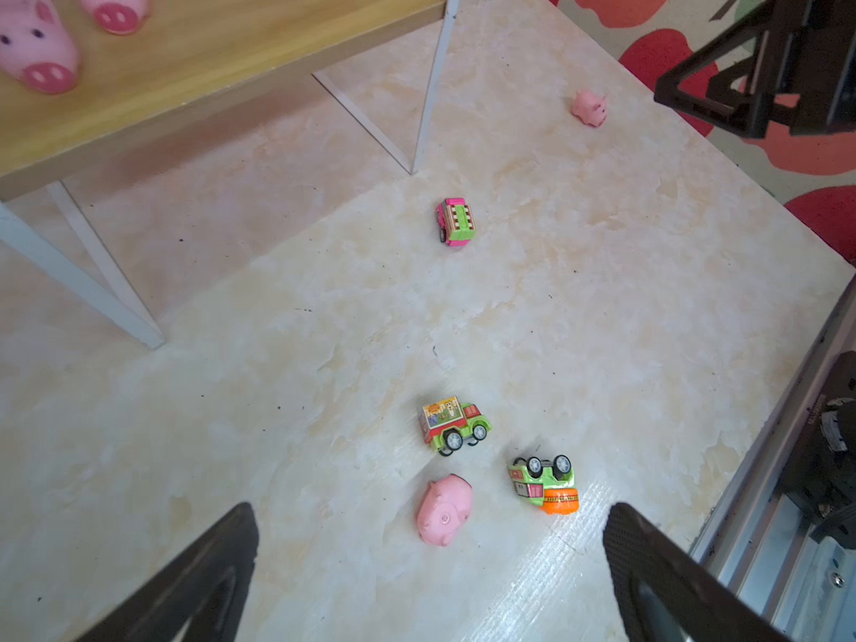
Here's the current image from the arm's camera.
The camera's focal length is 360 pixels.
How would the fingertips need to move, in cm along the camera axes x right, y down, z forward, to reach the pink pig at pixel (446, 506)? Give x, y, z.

1.0, 7.6, 15.7

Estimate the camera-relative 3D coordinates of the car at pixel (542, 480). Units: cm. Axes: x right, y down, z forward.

8.3, 11.8, 27.1

